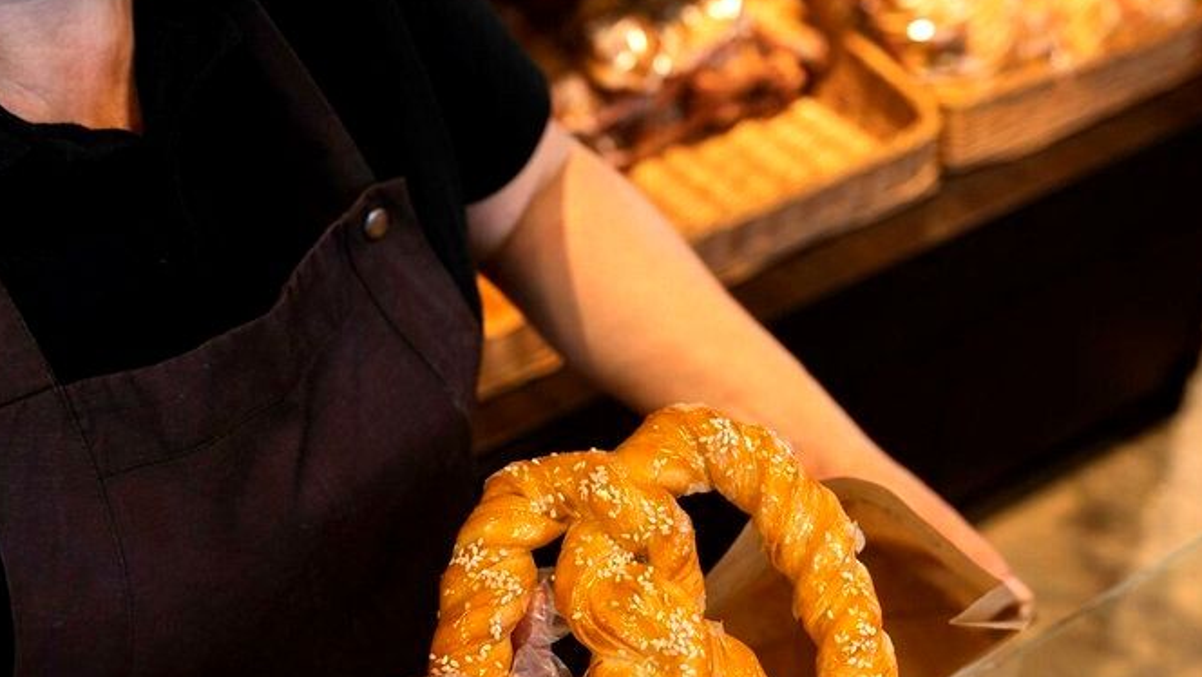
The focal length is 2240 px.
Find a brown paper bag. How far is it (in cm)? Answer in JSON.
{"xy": [904, 591], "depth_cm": 105.9}
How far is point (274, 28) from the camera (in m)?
1.102
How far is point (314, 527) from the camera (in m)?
1.107
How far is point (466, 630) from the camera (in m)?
0.938
